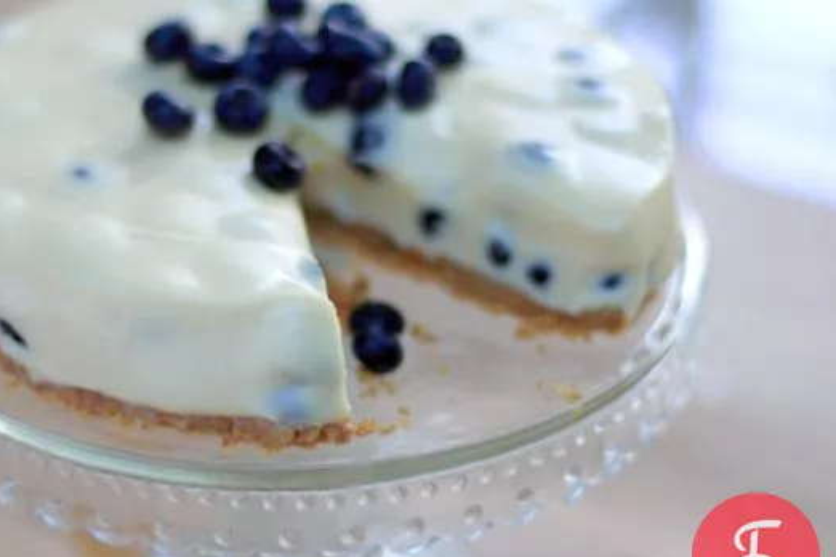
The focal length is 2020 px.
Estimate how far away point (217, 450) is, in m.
0.57
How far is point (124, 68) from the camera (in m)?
0.66
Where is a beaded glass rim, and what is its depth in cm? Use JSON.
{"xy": [298, 479], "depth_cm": 54.5}
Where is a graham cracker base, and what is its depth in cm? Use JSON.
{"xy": [340, 301], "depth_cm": 65.1}
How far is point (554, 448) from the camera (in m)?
0.57
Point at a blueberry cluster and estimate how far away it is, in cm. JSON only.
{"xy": [377, 336], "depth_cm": 60.3}
